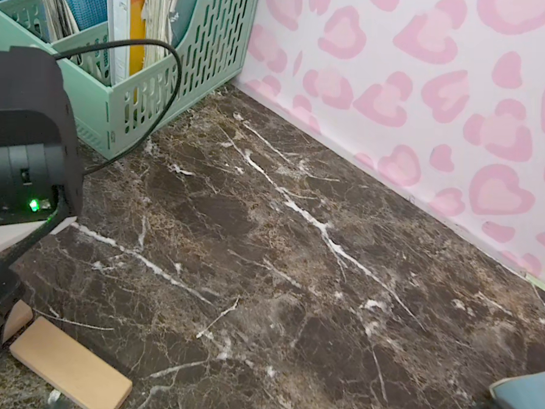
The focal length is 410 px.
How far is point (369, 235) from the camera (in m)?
0.48
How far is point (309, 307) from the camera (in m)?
0.40
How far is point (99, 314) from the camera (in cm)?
34.8
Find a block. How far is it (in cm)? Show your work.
Position in the image: (57, 358)
Endpoints: (22, 333), (120, 404)
Size in the image = sqrt((120 - 22)^2 + (404 - 333)^2) = 121 px
True size: about 9.0 cm
Distance from the camera = focal length * true size / size in the image = 410 * 9.0 / 121 = 30.5 cm
